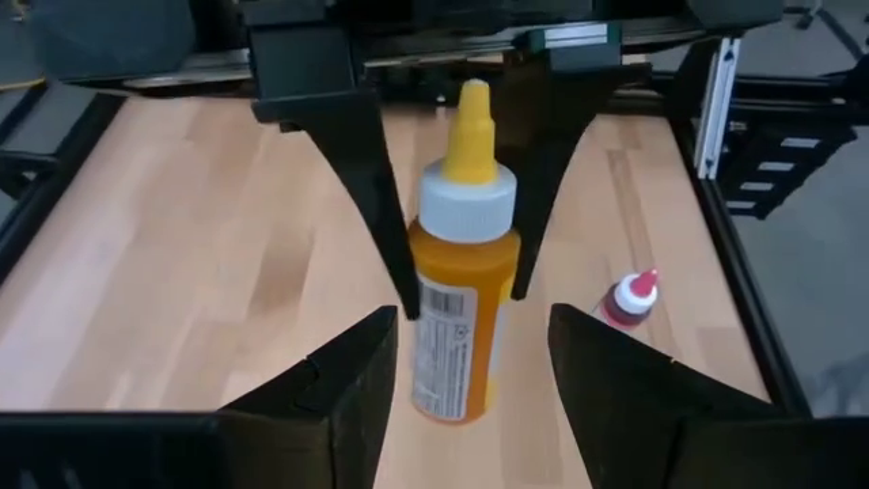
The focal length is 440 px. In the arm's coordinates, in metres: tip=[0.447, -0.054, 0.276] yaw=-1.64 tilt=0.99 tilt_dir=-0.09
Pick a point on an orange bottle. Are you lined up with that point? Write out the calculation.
Orange bottle: pixel (463, 237)
Where the gripper would land if lowered straight down: (463, 400)
Offset right in the image ≈ -0.003 m
Offset up in the image ≈ 0.028 m
Image right, in the arm's axes = (cos(yaw), sin(yaw)) = (cos(-1.64), sin(-1.64)) = (-0.069, -0.998)
Image up, in the arm's axes = (-sin(yaw), cos(yaw)) = (0.998, -0.069)
Move = offset right × image right + offset up × image up = -0.003 × (-0.069, -0.998) + 0.028 × (0.998, -0.069) = (0.028, 0.001) m
Goal = tip + move = (0.447, -0.054) + (0.028, 0.001) = (0.475, -0.053) m
Distance to move = √(0.028² + 0.001²) = 0.028 m
Lined up (within 0.02 m)? 0.028 ≥ 0.02, so no
